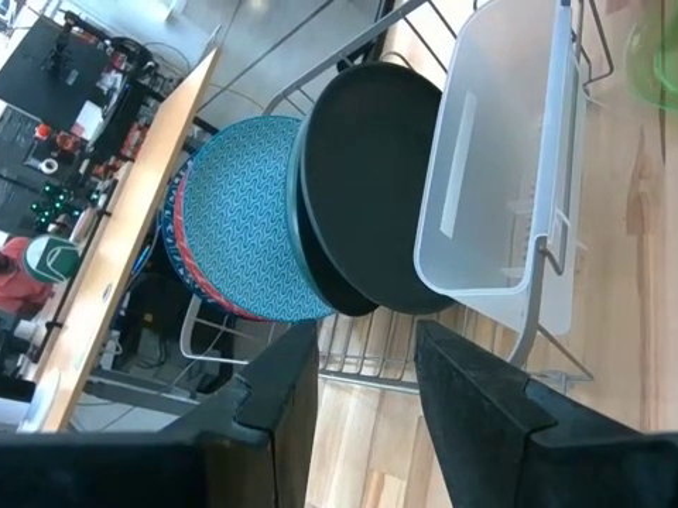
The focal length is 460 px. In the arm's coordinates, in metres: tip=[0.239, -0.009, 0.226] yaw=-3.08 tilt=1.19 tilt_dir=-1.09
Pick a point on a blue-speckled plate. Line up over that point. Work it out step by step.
Blue-speckled plate: pixel (235, 209)
Where the gripper would land: (668, 486)
Error right in the image ≈ -0.231 m
Error up in the image ≈ 0.260 m
Image right, in the arm's axes = (cos(yaw), sin(yaw)) = (cos(-3.08), sin(-3.08)) = (-0.998, -0.062)
Image up, in the arm's axes = (-sin(yaw), cos(yaw)) = (0.062, -0.998)
Move = error right × image right + error up × image up = -0.231 × (-0.998, -0.062) + 0.260 × (0.062, -0.998) = (0.247, -0.245) m
New position = tip + move = (0.239, -0.009) + (0.247, -0.245) = (0.486, -0.254) m
Distance to move = √(0.247² + (-0.245)²) = 0.348 m
Lined up already (within 0.02 m)? 0.348 ≥ 0.02, so no
